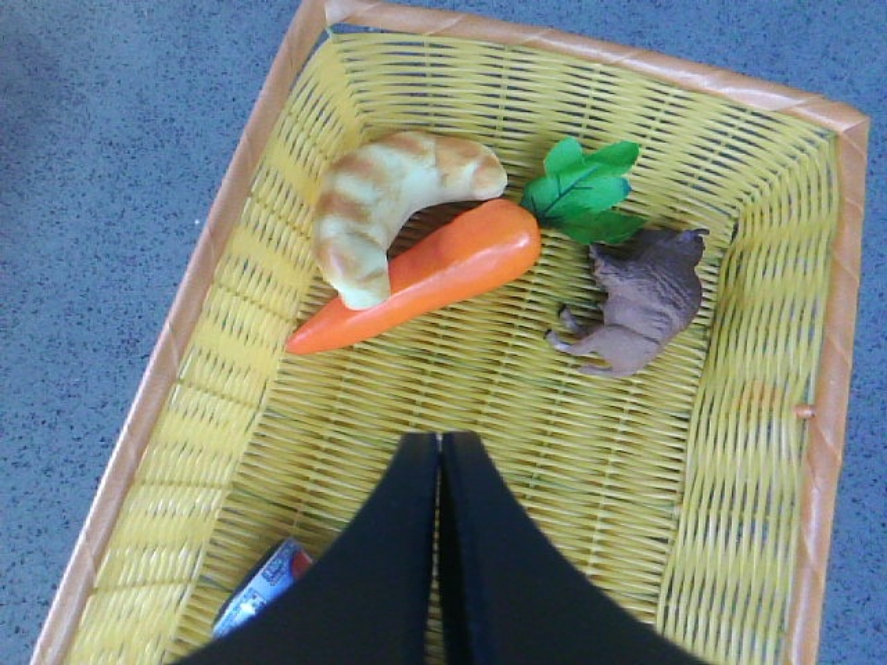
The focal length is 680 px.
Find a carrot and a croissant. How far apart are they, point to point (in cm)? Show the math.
Carrot: pixel (491, 243), depth ~ 33.5 cm
Croissant: pixel (408, 172), depth ~ 34.1 cm
Offset across the image ~ 5.5 cm
Depth offset = 34.1 - 33.5 = 0.6 cm
Total distance = sqrt(offset across the image**2 + depth offset**2) = sqrt(5.5**2 + 0.6**2) = 5.5 cm
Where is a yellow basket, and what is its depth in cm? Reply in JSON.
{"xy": [682, 478], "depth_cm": 34.3}
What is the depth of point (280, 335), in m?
0.353
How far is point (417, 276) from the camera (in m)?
0.337
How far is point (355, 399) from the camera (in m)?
0.355
